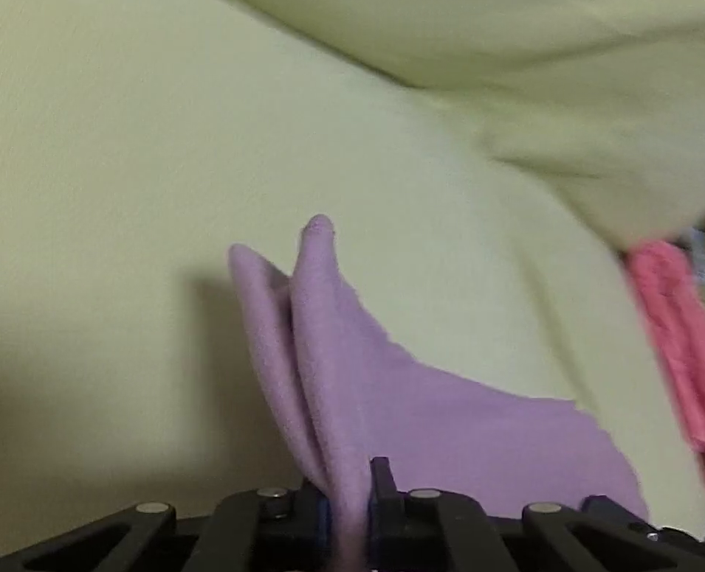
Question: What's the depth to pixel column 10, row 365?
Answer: 15.4 cm

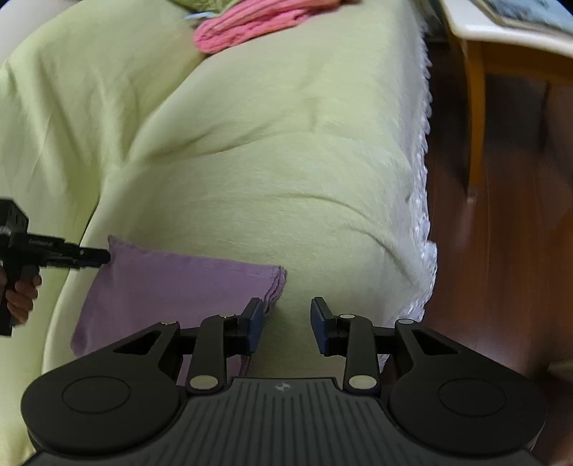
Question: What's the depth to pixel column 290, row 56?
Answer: 37.6 cm

